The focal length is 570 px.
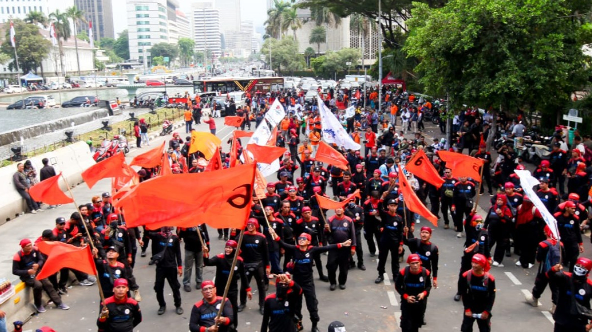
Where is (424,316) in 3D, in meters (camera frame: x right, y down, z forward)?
(1.98, 2.33, 8.71)

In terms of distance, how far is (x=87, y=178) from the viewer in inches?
445

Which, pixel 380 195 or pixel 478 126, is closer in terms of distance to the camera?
pixel 380 195

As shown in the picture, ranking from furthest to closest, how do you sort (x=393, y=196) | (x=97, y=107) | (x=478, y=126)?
(x=97, y=107), (x=478, y=126), (x=393, y=196)

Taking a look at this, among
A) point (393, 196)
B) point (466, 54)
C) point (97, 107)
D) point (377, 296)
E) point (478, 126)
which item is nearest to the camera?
point (377, 296)

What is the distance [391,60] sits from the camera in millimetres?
38451

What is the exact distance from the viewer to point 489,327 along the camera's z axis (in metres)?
7.33

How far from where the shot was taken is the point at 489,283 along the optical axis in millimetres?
7132

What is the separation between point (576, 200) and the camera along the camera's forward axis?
10.5m

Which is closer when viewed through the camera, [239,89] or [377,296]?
[377,296]

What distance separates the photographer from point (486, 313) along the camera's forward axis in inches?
283

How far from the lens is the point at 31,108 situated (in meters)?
49.4

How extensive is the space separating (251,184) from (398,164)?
819 centimetres

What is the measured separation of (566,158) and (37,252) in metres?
13.2

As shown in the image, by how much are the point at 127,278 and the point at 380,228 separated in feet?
15.4

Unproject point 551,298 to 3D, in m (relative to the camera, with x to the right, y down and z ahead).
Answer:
(4.19, 2.18, 9.27)

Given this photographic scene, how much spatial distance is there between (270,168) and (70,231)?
5.93 m

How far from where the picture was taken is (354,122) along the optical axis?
1122 inches

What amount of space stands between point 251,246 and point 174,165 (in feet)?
25.4

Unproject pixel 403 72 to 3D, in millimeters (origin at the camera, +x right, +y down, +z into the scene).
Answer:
(7675, -6704, 40260)

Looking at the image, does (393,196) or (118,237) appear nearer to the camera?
(118,237)

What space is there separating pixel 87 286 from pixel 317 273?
14.2ft

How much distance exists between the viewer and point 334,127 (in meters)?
16.7
